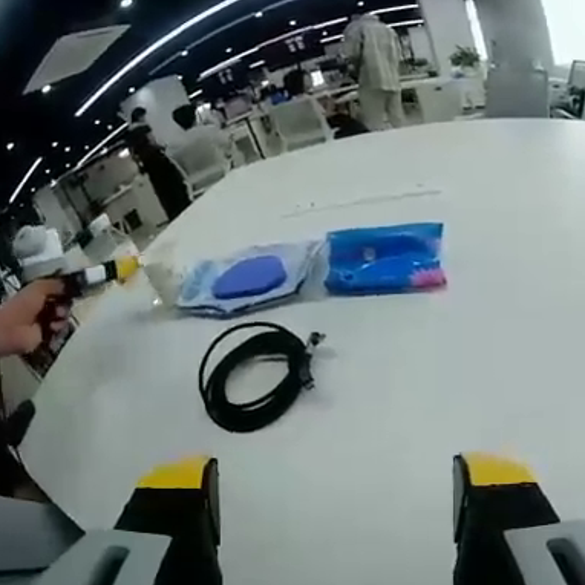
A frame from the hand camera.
Between the blue disc at x=261, y=274 and the blue pouch at x=394, y=259, the distance is 7 inches.
In this image, the depth of the blue pouch at x=394, y=259 is roughly 13 inches.
The span of the blue pouch at x=394, y=259 along its longest direction is 5 inches.
The estimated depth of the blue disc from the camera is 16 inches.
